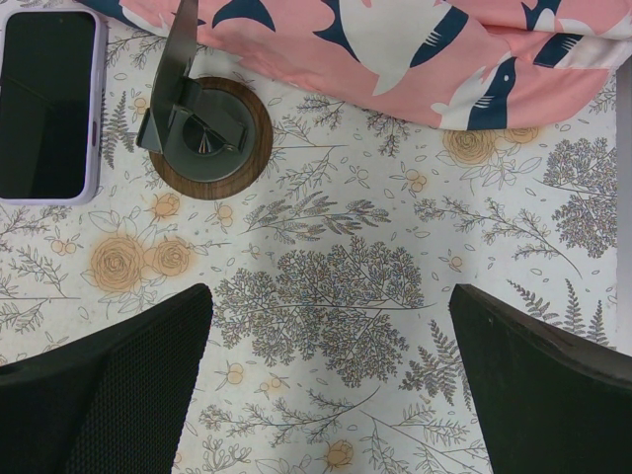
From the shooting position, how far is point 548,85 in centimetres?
29.2

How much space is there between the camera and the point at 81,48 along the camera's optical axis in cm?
32.9

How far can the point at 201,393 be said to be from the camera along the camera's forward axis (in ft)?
1.017

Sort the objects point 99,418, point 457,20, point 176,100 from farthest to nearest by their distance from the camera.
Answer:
point 457,20 > point 176,100 > point 99,418

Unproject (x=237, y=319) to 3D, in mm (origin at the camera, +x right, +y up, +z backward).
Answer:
(-57, -60, -314)

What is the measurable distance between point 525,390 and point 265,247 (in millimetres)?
243

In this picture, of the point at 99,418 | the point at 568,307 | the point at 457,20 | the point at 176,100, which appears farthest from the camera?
the point at 568,307

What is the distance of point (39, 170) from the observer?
32.0 cm

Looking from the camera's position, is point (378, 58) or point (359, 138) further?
point (359, 138)

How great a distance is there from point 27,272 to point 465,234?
1.078ft

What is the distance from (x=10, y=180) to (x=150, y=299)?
0.135 metres

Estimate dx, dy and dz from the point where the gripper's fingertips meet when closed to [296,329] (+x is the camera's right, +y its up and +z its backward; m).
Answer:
(-0.019, -0.047, -0.162)

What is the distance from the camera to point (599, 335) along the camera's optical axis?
0.980 ft

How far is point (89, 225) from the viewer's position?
0.327 m

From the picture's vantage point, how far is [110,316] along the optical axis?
0.319m

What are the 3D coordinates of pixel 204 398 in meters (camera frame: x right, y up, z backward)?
(-0.080, -0.117, -0.309)

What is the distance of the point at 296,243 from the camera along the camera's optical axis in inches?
12.50

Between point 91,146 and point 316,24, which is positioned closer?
point 316,24

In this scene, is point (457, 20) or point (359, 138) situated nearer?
point (457, 20)

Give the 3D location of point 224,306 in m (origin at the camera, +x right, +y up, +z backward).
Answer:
(-0.067, -0.051, -0.316)

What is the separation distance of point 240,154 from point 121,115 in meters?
0.102

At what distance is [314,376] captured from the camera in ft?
1.006

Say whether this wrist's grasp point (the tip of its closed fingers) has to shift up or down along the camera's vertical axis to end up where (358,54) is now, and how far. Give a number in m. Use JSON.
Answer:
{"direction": "up", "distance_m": 0.139}

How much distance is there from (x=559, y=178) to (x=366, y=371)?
20.3 centimetres

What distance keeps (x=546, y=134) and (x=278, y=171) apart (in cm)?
20.4

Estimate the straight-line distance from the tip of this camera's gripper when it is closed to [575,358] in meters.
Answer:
0.083

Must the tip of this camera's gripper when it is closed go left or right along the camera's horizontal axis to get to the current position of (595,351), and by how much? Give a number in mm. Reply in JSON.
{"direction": "right", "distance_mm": 52}
